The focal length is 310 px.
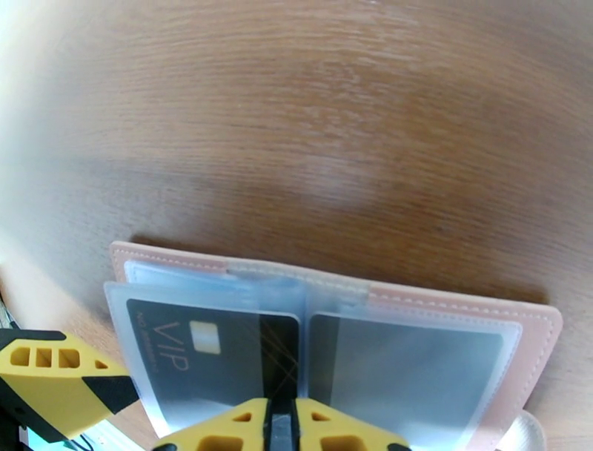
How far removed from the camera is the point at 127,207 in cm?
10.9

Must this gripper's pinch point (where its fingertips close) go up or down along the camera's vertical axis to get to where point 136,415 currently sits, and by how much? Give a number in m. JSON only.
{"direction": "down", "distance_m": 0.071}

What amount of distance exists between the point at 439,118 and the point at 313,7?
43 mm

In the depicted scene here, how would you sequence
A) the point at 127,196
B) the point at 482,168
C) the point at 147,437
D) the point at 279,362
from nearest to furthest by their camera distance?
1. the point at 482,168
2. the point at 279,362
3. the point at 127,196
4. the point at 147,437

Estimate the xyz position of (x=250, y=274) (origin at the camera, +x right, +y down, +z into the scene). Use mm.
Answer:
(-12, 8, 92)

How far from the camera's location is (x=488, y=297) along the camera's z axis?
69 millimetres

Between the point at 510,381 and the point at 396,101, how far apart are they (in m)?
0.088

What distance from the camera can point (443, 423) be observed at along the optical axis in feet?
0.266

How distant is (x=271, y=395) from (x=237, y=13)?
0.114 meters

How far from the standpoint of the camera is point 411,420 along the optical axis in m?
0.084

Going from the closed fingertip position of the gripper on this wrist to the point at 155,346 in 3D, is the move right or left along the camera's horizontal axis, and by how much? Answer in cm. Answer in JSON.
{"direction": "left", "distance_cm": 4.4}

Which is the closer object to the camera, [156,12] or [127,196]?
[156,12]

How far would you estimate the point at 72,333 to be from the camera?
7.00 inches

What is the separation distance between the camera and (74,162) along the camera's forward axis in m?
0.118

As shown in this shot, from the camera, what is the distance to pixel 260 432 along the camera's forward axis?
0.223 ft

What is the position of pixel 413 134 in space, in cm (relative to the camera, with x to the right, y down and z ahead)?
(2.9, -2.6, 6.6)

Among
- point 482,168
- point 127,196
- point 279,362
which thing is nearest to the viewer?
point 482,168

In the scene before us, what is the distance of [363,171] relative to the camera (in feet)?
0.241

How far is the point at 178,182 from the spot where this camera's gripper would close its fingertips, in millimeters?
80

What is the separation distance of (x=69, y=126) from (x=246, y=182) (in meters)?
0.107

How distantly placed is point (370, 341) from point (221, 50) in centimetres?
9.3

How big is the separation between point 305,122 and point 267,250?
38 millimetres

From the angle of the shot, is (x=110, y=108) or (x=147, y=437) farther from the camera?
(x=147, y=437)

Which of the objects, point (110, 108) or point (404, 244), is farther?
point (110, 108)

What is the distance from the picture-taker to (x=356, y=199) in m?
0.076

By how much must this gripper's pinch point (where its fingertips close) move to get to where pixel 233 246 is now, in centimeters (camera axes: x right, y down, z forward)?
(-1.9, -4.9, 0.5)

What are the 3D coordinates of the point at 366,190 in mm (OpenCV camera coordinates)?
(19, -14, 75)
